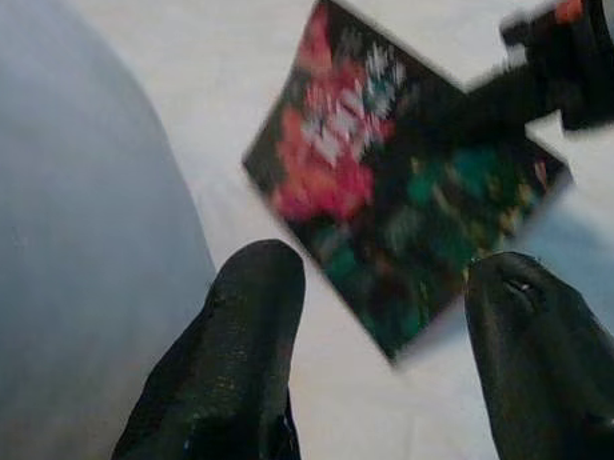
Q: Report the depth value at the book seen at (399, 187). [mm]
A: Around 325 mm.
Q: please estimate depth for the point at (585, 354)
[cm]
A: About 6.5 cm.
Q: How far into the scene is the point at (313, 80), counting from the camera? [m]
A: Approximately 0.366 m.
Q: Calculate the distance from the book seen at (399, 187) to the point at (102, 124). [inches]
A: Close to 6.5 in.
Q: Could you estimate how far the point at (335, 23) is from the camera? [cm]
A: That's 34.8 cm.
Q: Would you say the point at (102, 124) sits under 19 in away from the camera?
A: Yes
